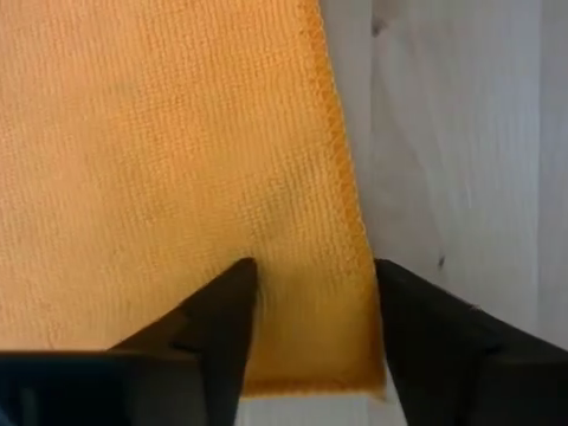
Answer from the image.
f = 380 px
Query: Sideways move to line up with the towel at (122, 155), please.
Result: 5.0 cm to the left
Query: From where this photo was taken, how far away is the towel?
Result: 10.0 cm
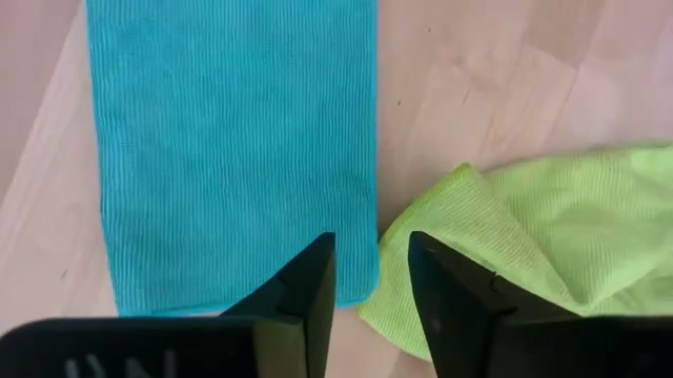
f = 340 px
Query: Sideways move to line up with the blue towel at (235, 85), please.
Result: 6.7 cm to the left
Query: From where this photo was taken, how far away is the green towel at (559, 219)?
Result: 19.8 cm
